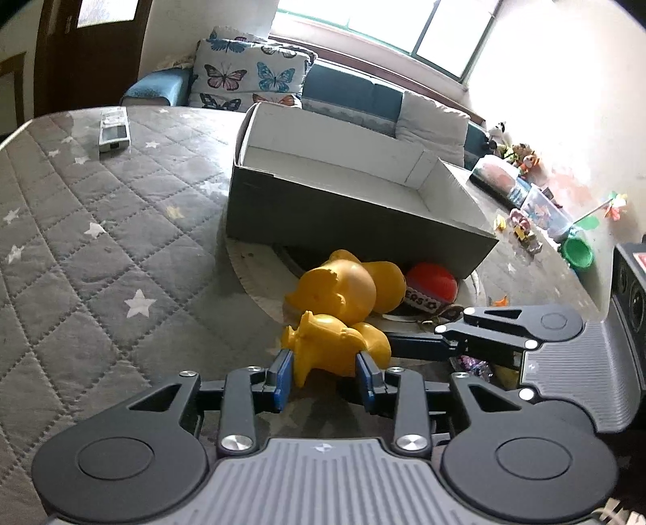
Input: Tell me the distance between the camera and the small yellow duck at (335, 347). Answer in mm.
Output: 153
Input: How far would I have to move to get from the small yellow duck at (335, 347) to the remote at (113, 131) in a straight line in mm?
Output: 407
Input: Please tell me the depth of the remote at (113, 131) as seen from the camera. Answer in mm.
Output: 294
Input: In this photo, does the green cup at (577, 255) lie less than 3000 millimetres from the point the shot was taken from? (Y/N)
Output: Y
Input: From the camera's point of view, which is nearer: point (315, 243) or point (433, 76)?
Output: point (315, 243)
Input: How far is point (335, 332) from where the picture was taken in mm?
Output: 152
Input: how far point (315, 243) from the green cup at (577, 255)
Answer in mm.
Output: 2104
